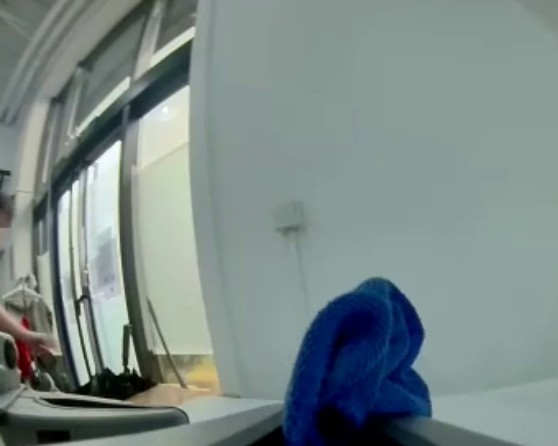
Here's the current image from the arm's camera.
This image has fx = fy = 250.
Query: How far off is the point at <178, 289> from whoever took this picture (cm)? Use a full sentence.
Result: From where the picture was taken, the point at <178, 289> is about 138.3 cm away.
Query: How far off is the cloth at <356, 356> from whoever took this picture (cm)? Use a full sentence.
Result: The photo places the cloth at <356, 356> at a depth of 6.9 cm.
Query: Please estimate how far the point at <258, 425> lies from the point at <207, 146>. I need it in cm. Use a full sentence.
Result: The straight-line distance between the point at <258, 425> and the point at <207, 146> is 98.8 cm.
